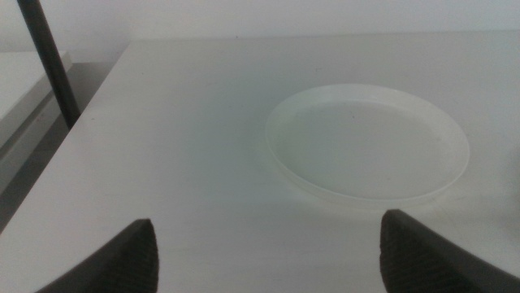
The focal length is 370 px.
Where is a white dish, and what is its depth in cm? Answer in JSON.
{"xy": [367, 146], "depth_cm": 36.7}
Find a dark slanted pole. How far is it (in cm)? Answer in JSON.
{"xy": [49, 59], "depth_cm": 38.2}
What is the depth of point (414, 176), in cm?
33.1
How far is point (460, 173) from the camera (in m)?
0.315
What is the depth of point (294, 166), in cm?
34.7
